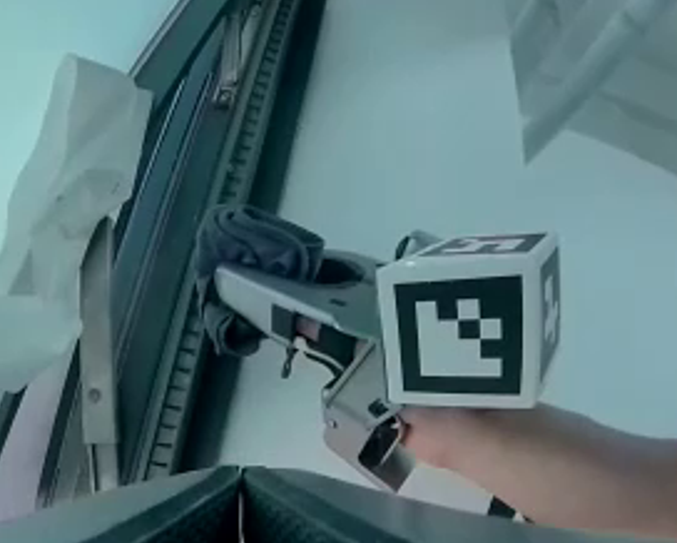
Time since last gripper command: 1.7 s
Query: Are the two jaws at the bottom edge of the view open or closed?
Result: Closed
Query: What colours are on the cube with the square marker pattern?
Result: Black and white
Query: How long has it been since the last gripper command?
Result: 1.7 s
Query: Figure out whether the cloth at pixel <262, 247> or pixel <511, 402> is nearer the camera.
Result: pixel <511, 402>
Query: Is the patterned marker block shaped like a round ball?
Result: No, it's a cube
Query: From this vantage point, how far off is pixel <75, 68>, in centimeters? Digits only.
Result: 22.7
